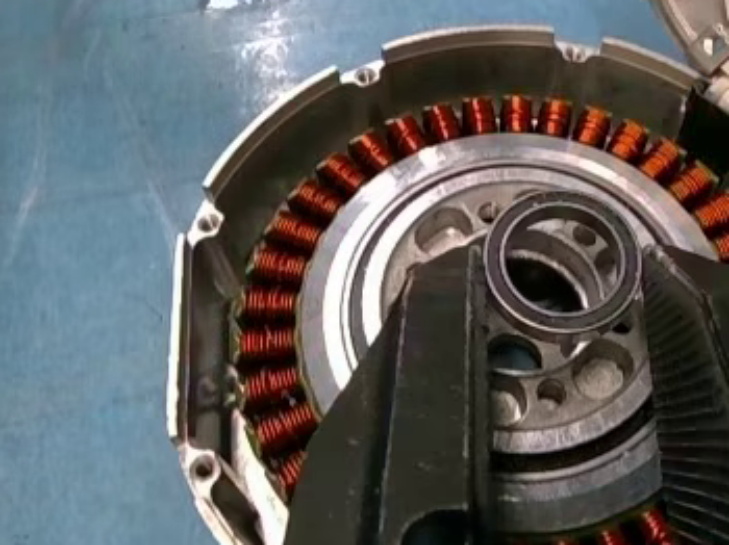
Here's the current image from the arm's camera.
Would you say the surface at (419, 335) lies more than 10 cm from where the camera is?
no
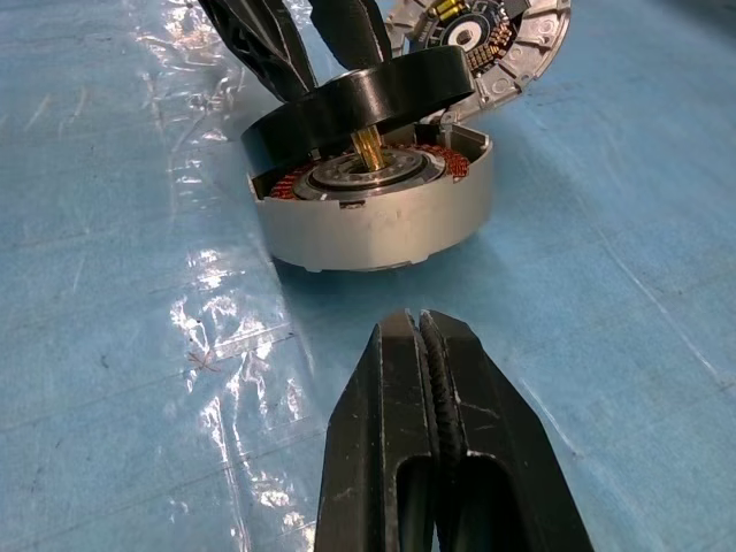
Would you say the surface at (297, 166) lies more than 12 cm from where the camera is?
yes
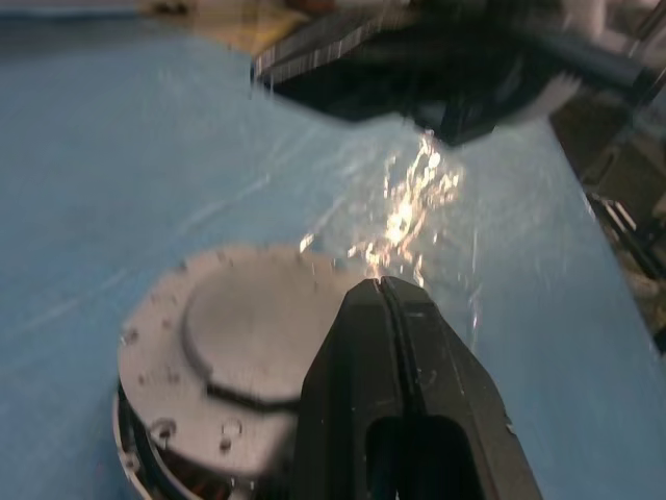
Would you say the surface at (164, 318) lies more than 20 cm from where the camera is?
no
